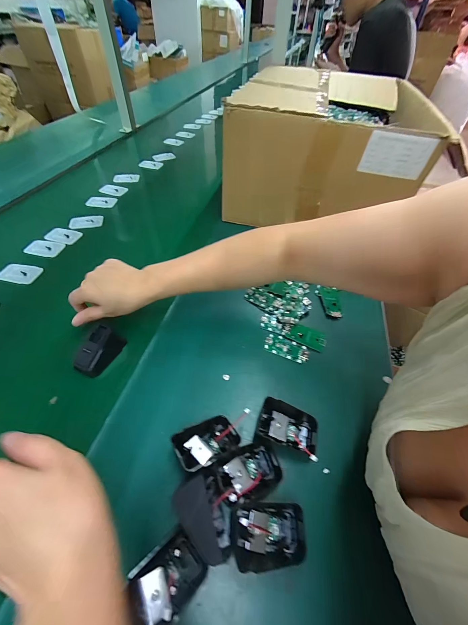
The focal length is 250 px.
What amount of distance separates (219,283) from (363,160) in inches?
12.98

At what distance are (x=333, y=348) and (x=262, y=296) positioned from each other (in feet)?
0.461

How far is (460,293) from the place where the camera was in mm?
184

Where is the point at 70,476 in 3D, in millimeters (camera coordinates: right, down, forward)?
(-98, 98, 152)

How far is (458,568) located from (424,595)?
0.154ft

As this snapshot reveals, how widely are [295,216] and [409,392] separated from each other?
1.370 ft

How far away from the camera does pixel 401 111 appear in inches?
23.34

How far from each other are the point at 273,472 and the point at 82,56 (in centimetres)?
294.6

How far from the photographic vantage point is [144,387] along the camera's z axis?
1.082ft

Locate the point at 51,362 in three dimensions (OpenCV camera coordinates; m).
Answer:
(-0.334, 0.091, 0.460)

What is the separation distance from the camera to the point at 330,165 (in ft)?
1.477

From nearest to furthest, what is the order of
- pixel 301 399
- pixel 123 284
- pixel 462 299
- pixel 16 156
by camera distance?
pixel 462 299 < pixel 123 284 < pixel 301 399 < pixel 16 156

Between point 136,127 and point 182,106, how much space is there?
468 millimetres

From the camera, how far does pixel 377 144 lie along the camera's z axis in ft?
1.307

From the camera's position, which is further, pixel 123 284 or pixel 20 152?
pixel 20 152

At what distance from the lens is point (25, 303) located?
0.455 meters

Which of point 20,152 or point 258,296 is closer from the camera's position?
point 258,296

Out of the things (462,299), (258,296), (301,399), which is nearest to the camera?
(462,299)

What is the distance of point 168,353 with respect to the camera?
1.179ft

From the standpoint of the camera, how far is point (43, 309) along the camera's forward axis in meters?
0.469

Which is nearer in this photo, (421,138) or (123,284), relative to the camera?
(123,284)

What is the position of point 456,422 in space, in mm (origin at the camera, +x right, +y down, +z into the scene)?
(140, 69, 160)

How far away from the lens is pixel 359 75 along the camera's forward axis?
68.9 cm
